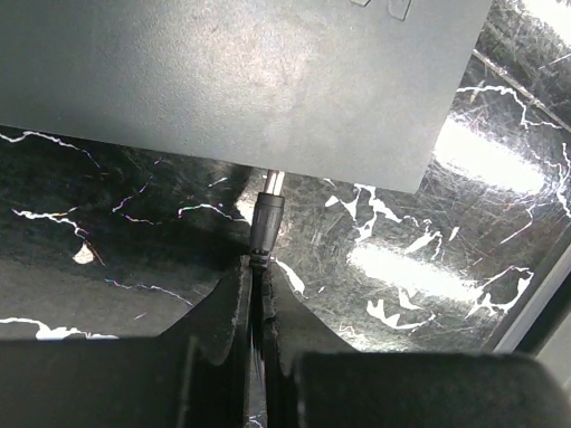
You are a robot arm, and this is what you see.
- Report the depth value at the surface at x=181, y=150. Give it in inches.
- 4.0 inches
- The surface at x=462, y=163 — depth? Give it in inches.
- 6.7 inches
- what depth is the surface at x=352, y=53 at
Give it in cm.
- 10.8 centimeters
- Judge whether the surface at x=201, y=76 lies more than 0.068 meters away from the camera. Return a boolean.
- True
